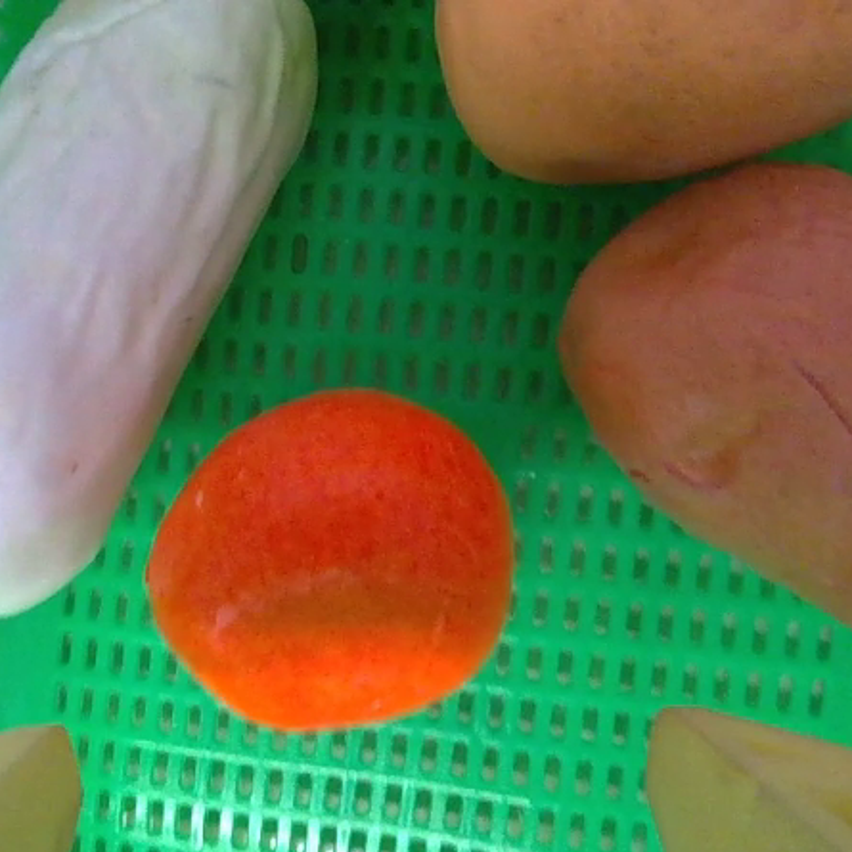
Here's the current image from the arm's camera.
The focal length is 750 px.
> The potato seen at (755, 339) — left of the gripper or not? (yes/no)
no
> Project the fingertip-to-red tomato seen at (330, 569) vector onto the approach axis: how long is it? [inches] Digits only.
1.0
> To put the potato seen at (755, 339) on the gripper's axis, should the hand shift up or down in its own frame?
up
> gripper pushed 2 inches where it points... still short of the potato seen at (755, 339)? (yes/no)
no
